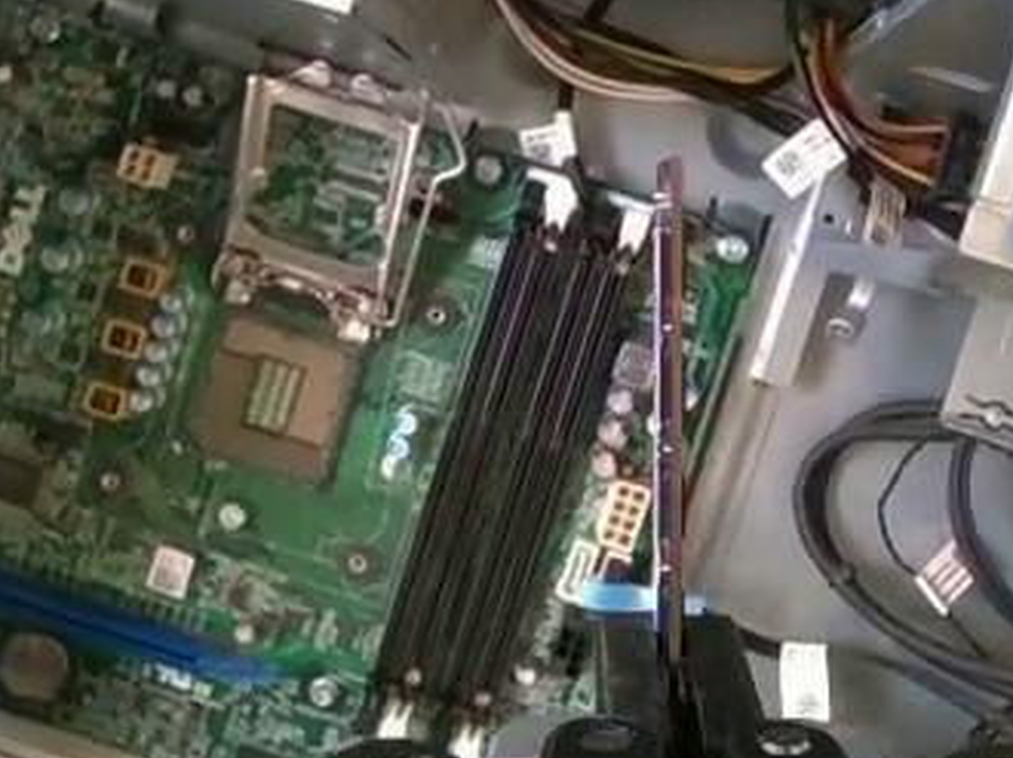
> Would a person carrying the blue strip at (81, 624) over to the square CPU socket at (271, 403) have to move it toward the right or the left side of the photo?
right
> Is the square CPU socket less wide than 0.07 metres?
yes
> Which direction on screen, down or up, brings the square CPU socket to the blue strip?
down
